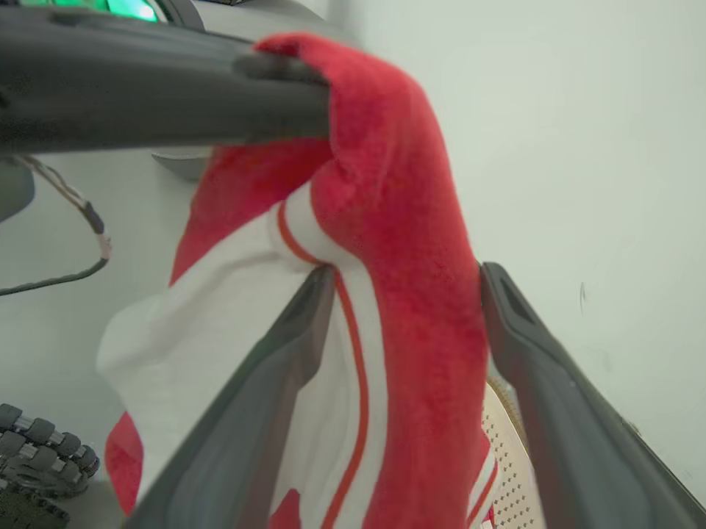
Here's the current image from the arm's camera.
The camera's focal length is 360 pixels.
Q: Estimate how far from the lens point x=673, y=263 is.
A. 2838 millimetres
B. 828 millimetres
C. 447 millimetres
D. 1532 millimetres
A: C.
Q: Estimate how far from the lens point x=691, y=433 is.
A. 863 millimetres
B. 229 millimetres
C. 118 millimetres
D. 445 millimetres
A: D.
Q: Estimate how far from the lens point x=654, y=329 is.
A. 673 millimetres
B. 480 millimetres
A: B.
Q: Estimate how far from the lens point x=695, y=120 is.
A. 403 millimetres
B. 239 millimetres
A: A.
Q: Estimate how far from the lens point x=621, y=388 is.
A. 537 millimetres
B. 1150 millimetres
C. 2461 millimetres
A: A.
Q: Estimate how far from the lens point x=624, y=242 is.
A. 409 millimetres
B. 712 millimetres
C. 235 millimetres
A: A.
